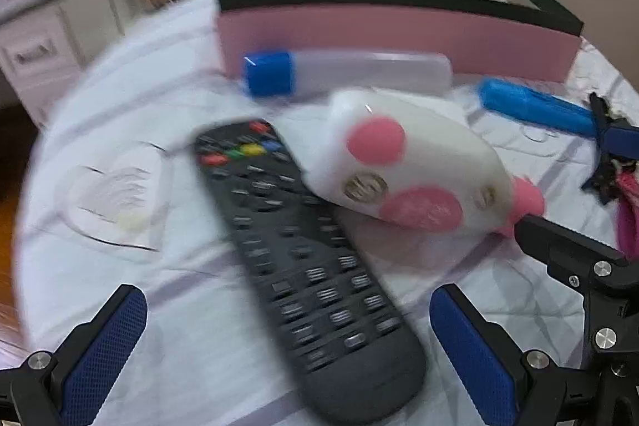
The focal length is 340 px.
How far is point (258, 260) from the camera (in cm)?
11.4
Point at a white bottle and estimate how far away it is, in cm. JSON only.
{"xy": [313, 72], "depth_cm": 18.7}
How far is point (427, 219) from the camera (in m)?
0.116
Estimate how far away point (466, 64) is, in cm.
19.8
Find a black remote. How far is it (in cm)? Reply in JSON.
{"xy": [356, 360], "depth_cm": 9.1}
